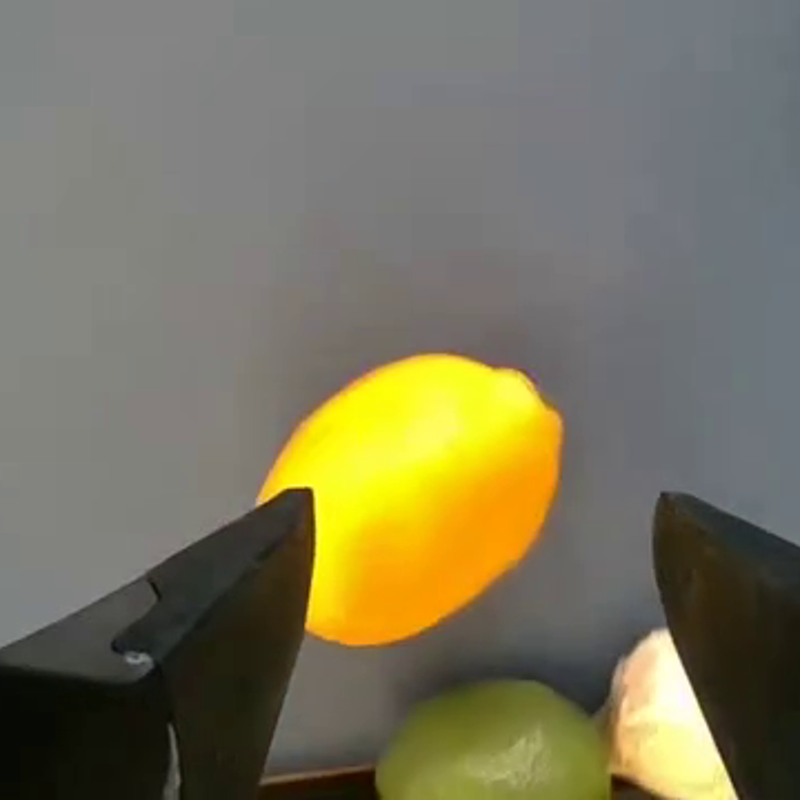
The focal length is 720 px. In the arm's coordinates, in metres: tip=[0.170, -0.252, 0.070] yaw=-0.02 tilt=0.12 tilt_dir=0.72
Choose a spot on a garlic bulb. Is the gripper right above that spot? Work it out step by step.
Garlic bulb: at (672, 716)
Spot straight below the gripper: (462, 481)
Error right in the image ≈ 0.052 m
Error up in the image ≈ -0.067 m
Image right, in the arm's axes = (cos(yaw), sin(yaw)) = (cos(-0.02), sin(-0.02)) = (1.000, -0.020)
Image up, in the arm's axes = (-sin(yaw), cos(yaw)) = (0.020, 1.000)
Move = error right · image right + error up · image up = 0.052 · (1.000, -0.020) + (-0.067) · (0.020, 1.000) = (0.051, -0.068) m
Target = tip + move = (0.170, -0.252) + (0.051, -0.068) = (0.221, -0.320) m
Length of the move = √(0.051² + (-0.068)²) = 0.085 m
Lined up (within 0.02 m)? 0.085 ≥ 0.02, so no
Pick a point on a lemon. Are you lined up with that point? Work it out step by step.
Lemon: at (418, 494)
Spot straight below the gripper: (462, 481)
Error right in the image ≈ -0.009 m
Error up in the image ≈ -0.002 m
Image right, in the arm's axes = (cos(yaw), sin(yaw)) = (cos(-0.02), sin(-0.02)) = (1.000, -0.020)
Image up, in the arm's axes = (-sin(yaw), cos(yaw)) = (0.020, 1.000)
Move = error right · image right + error up · image up = -0.009 · (1.000, -0.020) + (-0.002) · (0.020, 1.000) = (-0.009, -0.002) m
Target = tip + move = (0.170, -0.252) + (-0.009, -0.002) = (0.161, -0.254) m
Length of the move = √((-0.009)² + (-0.002)²) = 0.009 m
Lined up (within 0.02 m)? 0.009 < 0.02, so yes
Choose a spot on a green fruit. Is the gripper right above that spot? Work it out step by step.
Green fruit: at (496, 741)
Spot straight below the gripper: (462, 481)
Error right in the image ≈ 0.013 m
Error up in the image ≈ -0.078 m
Image right, in the arm's axes = (cos(yaw), sin(yaw)) = (cos(-0.02), sin(-0.02)) = (1.000, -0.020)
Image up, in the arm's axes = (-sin(yaw), cos(yaw)) = (0.020, 1.000)
Move = error right · image right + error up · image up = 0.013 · (1.000, -0.020) + (-0.078) · (0.020, 1.000) = (0.011, -0.078) m
Target = tip + move = (0.170, -0.252) + (0.011, -0.078) = (0.181, -0.330) m
Length of the move = √(0.011² + (-0.078)²) = 0.079 m
Lined up (within 0.02 m)? 0.079 ≥ 0.02, so no
